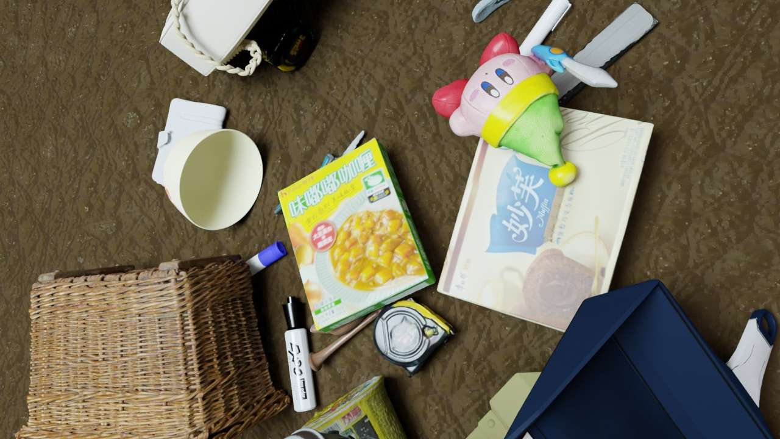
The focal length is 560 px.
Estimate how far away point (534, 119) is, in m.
0.460
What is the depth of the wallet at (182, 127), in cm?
71.2
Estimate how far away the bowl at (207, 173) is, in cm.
65.6
